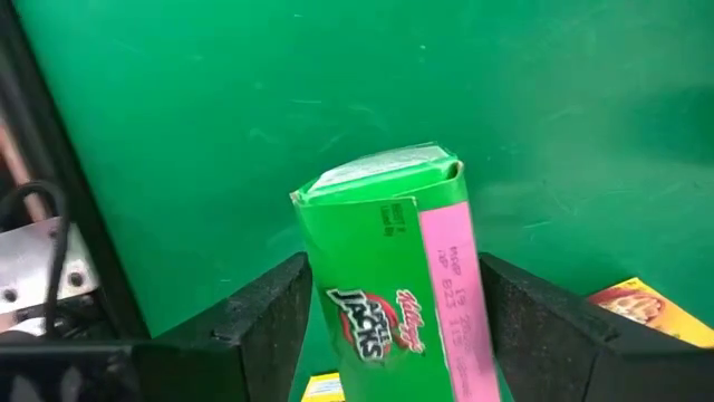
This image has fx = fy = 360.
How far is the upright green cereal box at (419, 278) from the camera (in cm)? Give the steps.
Physical span ~ 4.1 cm
Opposite edges: (319, 295), (478, 269)
Span in pixels = sqrt((478 - 319)**2 + (295 - 269)**2) = 161 px
Depth = focal length * physical span / span in pixels = 360 * 4.1 / 161 = 9.2 cm
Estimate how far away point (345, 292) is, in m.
0.09
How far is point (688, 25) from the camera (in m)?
0.17
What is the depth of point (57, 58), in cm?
21.7
